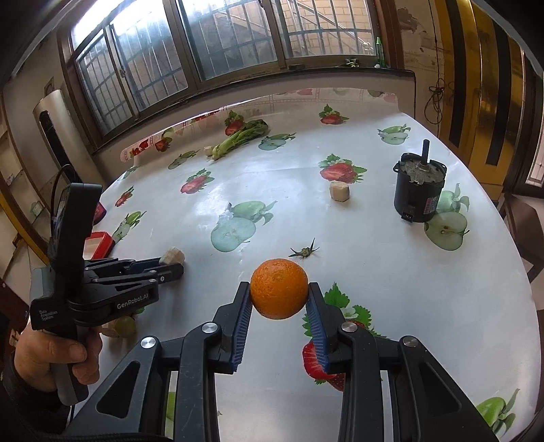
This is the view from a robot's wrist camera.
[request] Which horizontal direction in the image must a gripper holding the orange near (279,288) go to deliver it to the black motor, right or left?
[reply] Right
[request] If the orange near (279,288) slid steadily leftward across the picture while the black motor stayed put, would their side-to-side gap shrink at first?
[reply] No
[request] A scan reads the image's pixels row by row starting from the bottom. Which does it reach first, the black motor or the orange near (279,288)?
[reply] The orange
